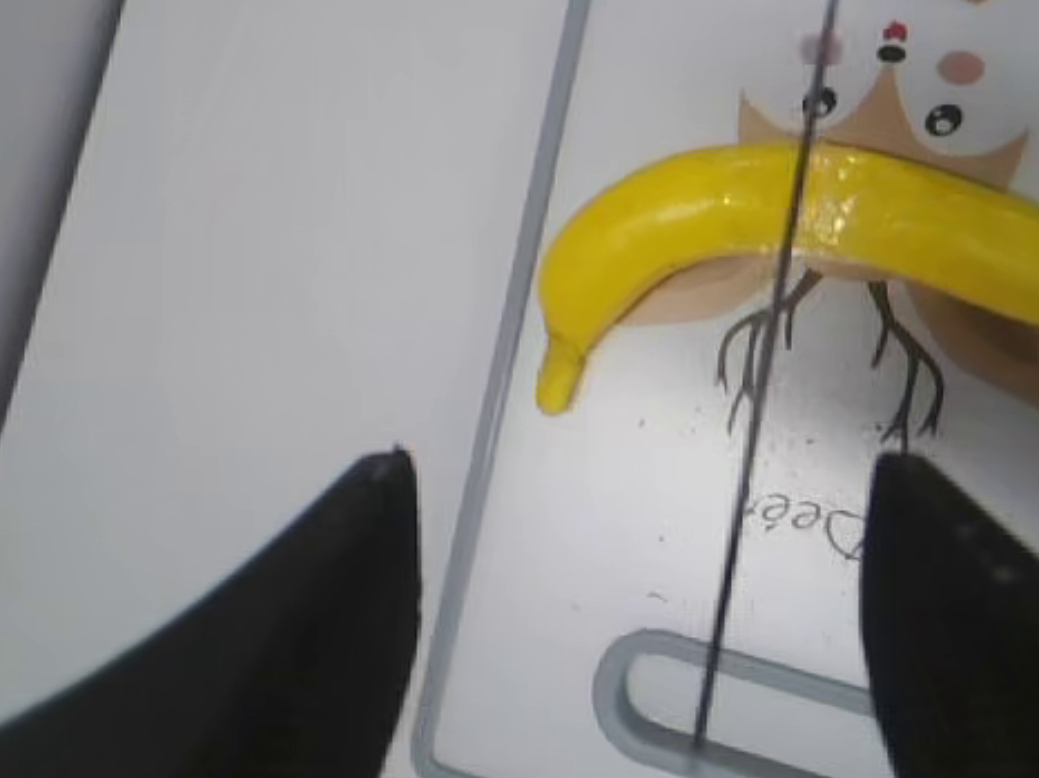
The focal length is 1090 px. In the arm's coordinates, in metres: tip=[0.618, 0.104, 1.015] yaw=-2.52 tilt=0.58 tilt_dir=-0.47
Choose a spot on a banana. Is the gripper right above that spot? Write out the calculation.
Banana: pixel (834, 237)
Spot straight below the gripper: (843, 464)
Error right in the image ≈ 0.002 m
Error up in the image ≈ 0.065 m
Image right, in the arm's axes = (cos(yaw), sin(yaw)) = (cos(-2.52), sin(-2.52)) = (-0.813, -0.582)
Image up, in the arm's axes = (-sin(yaw), cos(yaw)) = (0.582, -0.813)
Move = error right × image right + error up × image up = 0.002 × (-0.813, -0.582) + 0.065 × (0.582, -0.813) = (0.036, -0.054) m
Goal = tip + move = (0.618, 0.104) + (0.036, -0.054) = (0.654, 0.050) m
Distance to move = √(0.036² + (-0.054)²) = 0.065 m
Lined up (within 0.02 m)? 0.065 ≥ 0.02, so no
